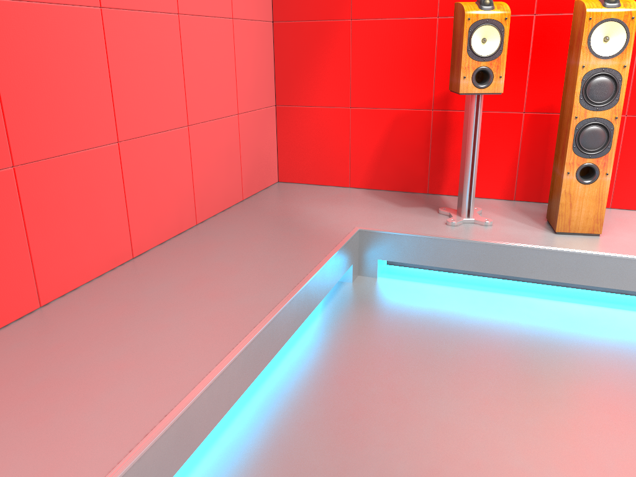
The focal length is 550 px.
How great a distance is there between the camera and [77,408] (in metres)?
1.39

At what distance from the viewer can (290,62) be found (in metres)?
3.40

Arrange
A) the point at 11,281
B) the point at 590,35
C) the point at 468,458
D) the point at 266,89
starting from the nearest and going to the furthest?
the point at 468,458, the point at 11,281, the point at 590,35, the point at 266,89

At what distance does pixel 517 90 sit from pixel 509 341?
151 centimetres

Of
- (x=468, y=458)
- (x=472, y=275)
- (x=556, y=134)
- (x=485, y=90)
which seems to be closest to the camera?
(x=468, y=458)

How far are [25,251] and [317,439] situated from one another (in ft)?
3.76

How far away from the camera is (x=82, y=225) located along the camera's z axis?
2078 mm

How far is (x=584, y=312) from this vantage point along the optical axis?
7.87 feet

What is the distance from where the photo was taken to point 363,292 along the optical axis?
2.61 meters

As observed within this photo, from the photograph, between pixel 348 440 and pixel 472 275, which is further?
pixel 472 275

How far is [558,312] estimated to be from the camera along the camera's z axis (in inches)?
94.8

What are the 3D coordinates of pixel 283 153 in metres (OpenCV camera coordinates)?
(-0.23, -0.56, 3.62)

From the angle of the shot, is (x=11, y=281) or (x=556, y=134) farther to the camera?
(x=556, y=134)

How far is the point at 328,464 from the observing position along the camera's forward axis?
154 centimetres

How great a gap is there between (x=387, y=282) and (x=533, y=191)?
3.57 ft

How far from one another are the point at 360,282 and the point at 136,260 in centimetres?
106

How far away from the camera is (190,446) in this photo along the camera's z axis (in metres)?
1.43

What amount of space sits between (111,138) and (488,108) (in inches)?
79.5

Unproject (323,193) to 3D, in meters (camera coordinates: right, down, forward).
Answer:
(0.04, -0.28, 3.40)

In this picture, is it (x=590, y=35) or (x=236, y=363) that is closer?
(x=236, y=363)

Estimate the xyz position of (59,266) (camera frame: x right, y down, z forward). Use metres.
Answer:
(-0.93, 0.10, 1.99)

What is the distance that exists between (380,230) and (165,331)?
4.15 feet

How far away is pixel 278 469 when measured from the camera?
60.1 inches
